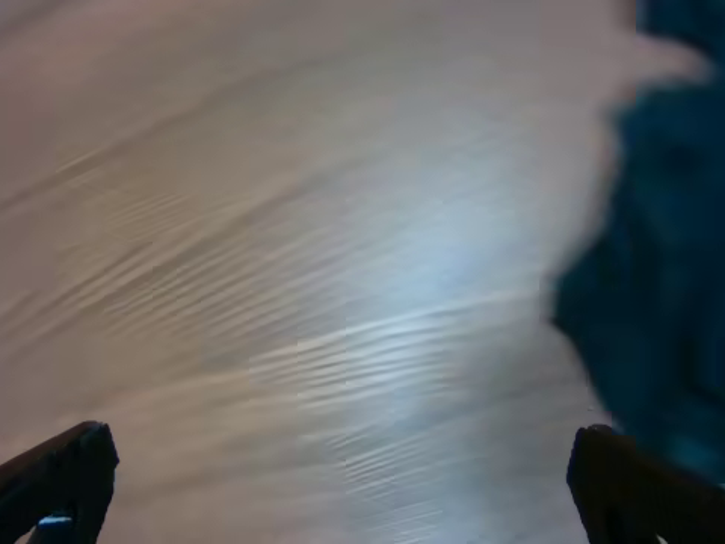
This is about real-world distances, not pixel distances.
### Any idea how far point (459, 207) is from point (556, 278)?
8.2cm

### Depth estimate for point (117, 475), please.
40.6cm

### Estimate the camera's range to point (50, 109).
45.0cm

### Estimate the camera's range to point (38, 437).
42.7cm

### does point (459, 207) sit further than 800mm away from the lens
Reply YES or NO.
NO

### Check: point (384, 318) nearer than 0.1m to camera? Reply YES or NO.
NO

